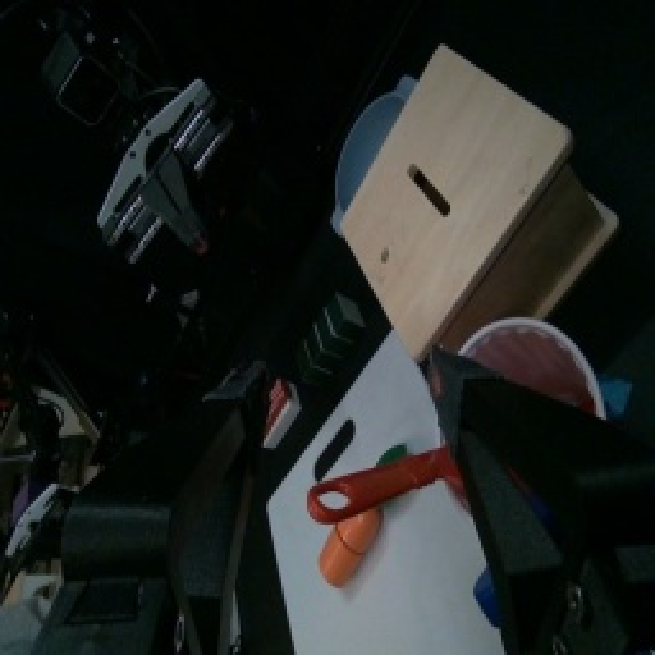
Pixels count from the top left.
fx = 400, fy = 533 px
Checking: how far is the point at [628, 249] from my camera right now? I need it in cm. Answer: 30.3 centimeters.
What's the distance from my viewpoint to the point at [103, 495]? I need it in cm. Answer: 7.5 centimeters.
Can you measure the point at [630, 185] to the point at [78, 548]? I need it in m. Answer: 0.389 meters.
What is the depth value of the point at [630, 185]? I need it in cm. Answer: 31.2 centimeters.
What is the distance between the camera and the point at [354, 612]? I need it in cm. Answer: 41.4 centimeters.
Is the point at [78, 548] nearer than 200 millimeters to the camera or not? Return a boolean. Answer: True
